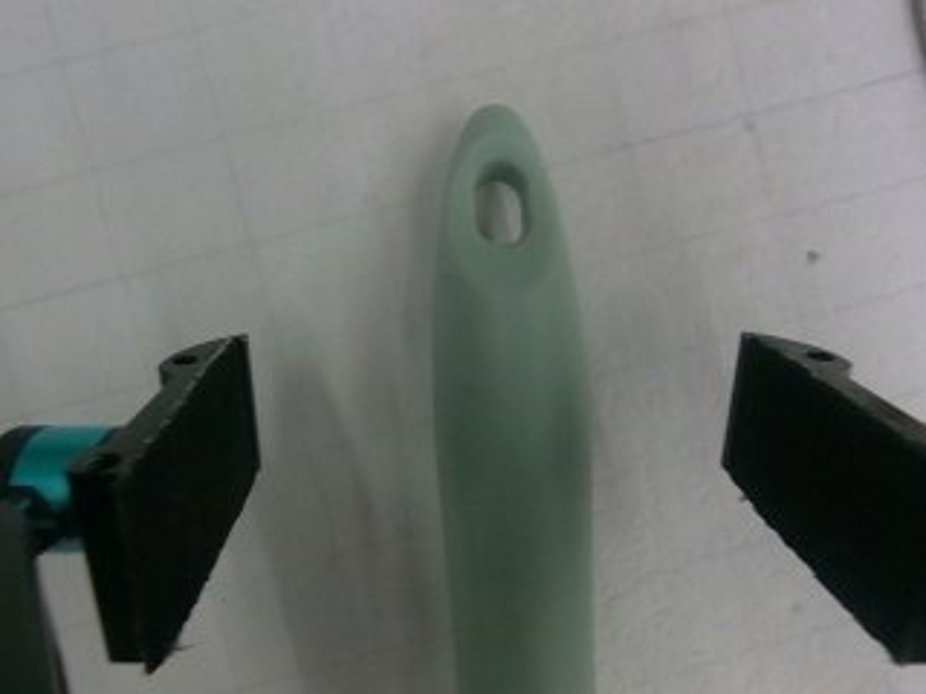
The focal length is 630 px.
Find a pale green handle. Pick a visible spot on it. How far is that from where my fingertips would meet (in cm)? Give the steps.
Where the fingertips would meet: pixel (474, 383), depth ≈ 11.2 cm
Pale green handle: pixel (507, 331), depth ≈ 10.0 cm
Ahead = object depth - fingertip depth = 10.0 - 11.2 = -1.2 cm
Right of the fingertips ≈ 0.4 cm
Down from the fingertips ≈ -0.9 cm
Straight-line distance = sqrt(ahead^2 + right^2 + down^2) = sqrt((-1.2)^2 + 0.4^2 + (-0.9)^2) = 1.6 cm
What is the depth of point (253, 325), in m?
0.11
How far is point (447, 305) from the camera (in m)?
0.10
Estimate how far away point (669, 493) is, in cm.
11.6
